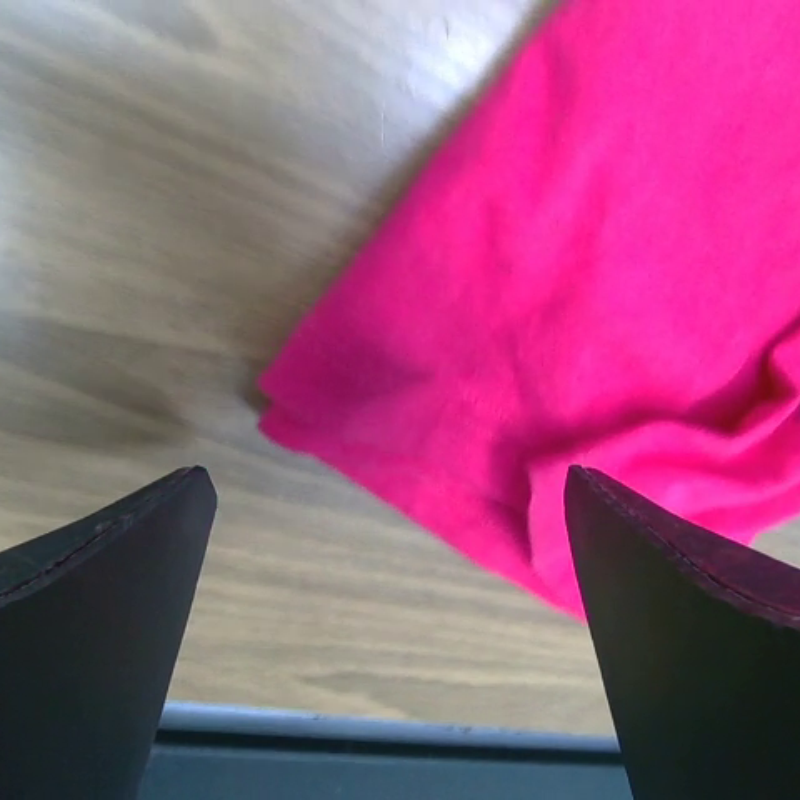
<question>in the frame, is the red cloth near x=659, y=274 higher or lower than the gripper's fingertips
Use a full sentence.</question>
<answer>The red cloth near x=659, y=274 is higher in the frame.</answer>
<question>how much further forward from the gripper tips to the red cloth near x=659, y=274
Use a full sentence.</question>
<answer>The along-axis distance from the fingertips to the red cloth works out to 5.7 cm.</answer>
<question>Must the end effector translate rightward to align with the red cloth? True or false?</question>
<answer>true</answer>
